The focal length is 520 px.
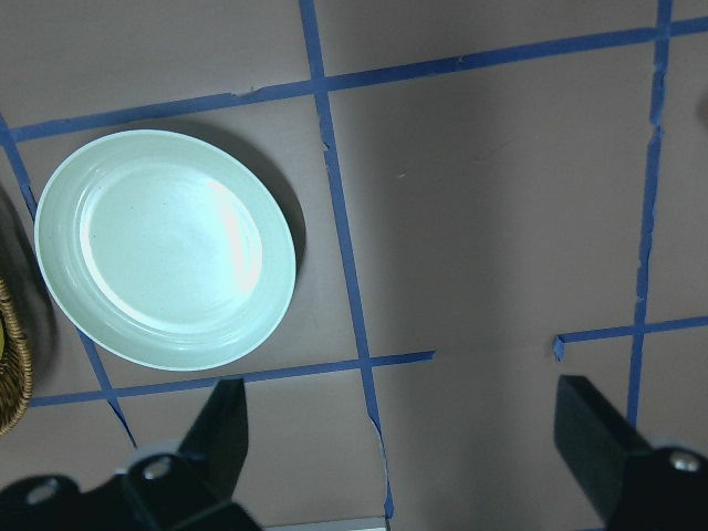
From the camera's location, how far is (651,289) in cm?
42.8

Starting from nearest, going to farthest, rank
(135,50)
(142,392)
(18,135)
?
(135,50), (18,135), (142,392)

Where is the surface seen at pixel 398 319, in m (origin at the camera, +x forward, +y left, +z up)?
(0.440, -0.031, -0.047)

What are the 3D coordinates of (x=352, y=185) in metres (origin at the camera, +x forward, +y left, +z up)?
(0.394, 0.008, 0.060)

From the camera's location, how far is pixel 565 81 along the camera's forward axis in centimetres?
36.3

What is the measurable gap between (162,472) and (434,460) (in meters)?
0.447

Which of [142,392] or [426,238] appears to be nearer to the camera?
[426,238]

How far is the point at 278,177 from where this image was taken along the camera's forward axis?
0.392 meters

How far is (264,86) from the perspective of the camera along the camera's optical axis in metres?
0.366

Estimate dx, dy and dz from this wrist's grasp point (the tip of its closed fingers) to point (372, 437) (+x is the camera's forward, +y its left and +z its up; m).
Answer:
(0.333, 0.002, -0.126)

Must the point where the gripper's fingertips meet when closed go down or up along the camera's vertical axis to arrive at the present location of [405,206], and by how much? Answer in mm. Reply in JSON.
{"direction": "up", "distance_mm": 83}

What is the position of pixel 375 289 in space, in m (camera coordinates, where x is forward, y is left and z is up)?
(0.429, -0.011, -0.021)

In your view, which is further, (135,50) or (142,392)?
(142,392)

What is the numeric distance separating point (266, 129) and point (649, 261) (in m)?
0.320

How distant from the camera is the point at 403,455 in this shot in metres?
0.500

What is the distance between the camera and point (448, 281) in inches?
16.76

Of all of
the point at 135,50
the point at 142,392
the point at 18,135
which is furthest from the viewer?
the point at 142,392

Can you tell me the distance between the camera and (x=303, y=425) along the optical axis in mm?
486

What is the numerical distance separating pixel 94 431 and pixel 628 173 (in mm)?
521

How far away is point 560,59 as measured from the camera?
1.174 ft

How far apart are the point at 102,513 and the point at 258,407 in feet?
1.301

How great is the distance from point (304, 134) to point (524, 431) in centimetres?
33.9

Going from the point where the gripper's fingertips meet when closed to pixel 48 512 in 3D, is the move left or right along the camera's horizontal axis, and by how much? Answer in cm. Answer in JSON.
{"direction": "left", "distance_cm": 6.5}

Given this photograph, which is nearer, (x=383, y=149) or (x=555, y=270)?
(x=383, y=149)

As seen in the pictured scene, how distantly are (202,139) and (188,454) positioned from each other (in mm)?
313

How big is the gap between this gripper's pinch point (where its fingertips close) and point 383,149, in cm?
25.6

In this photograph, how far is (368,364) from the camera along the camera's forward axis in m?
0.459
